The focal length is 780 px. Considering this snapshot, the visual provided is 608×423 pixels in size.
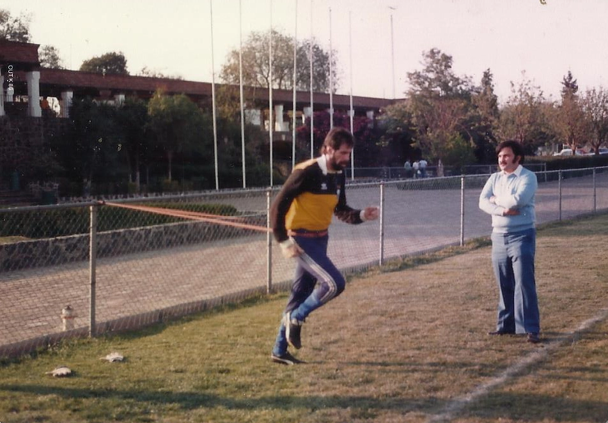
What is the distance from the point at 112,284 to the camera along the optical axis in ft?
36.2

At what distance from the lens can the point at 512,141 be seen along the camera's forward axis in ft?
24.6

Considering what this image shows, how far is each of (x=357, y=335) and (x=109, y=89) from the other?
3164cm

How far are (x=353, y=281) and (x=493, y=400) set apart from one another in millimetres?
5828

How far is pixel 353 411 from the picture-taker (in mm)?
5238

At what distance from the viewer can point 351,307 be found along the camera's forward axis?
9.07 metres

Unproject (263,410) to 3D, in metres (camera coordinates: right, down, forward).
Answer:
(-0.27, 1.34, 5.25)

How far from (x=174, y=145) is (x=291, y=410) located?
2865 centimetres

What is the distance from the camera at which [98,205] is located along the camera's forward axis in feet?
25.8

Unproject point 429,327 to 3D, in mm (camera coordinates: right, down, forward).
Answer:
(1286, 1185, 7949)

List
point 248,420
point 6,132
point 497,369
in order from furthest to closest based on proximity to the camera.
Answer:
point 6,132 → point 497,369 → point 248,420

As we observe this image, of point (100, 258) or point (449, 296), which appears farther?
point (100, 258)

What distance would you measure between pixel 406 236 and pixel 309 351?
38.7ft

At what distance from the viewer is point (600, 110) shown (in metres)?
54.0

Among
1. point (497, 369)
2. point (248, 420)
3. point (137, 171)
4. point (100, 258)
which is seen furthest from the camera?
point (137, 171)

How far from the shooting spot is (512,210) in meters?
7.36

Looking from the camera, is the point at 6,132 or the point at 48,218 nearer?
the point at 48,218

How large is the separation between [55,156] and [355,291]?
2006 cm

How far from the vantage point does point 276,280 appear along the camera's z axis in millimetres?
11453

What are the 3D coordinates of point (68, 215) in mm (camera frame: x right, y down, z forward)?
(-4824, 85, 15922)

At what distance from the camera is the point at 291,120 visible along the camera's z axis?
5009 centimetres

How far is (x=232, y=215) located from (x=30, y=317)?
876 cm

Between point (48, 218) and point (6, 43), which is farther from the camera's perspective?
point (6, 43)
